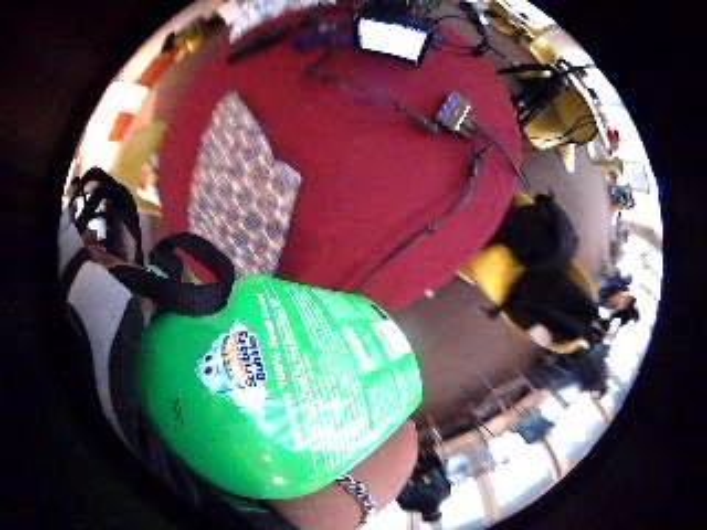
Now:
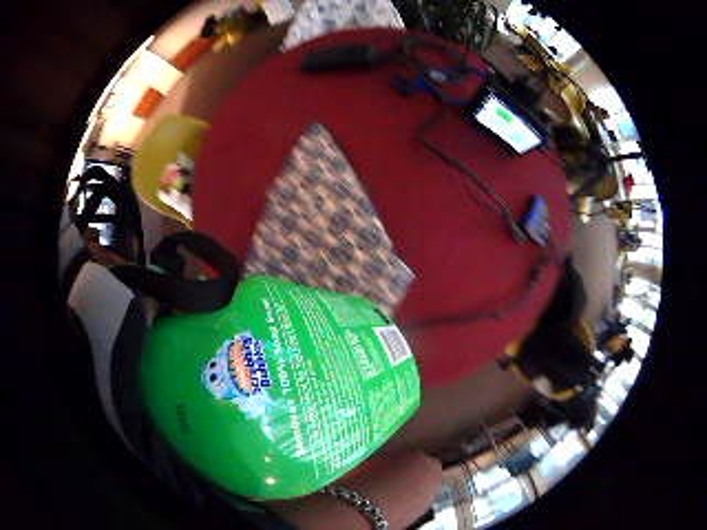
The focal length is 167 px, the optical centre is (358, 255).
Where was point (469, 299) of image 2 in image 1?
[380, 204]
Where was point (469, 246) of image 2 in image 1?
[367, 149]
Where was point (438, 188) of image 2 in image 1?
[327, 108]
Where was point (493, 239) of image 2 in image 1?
[399, 140]
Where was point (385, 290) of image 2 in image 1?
[280, 200]
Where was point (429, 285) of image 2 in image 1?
[328, 193]
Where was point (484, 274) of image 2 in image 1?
[395, 177]
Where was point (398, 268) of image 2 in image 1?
[288, 177]
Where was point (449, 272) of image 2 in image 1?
[348, 177]
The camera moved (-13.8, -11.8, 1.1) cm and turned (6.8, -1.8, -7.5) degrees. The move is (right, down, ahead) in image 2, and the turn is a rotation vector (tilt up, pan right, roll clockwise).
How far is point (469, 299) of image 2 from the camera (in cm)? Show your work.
Match in image 1: (380, 204)
Lens distortion: too large to triangulate
Estimated depth ≈ 24.5 cm
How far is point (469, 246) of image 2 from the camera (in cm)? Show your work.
Match in image 1: (367, 149)
Lens distortion: too large to triangulate
Estimated depth ≈ 23.9 cm
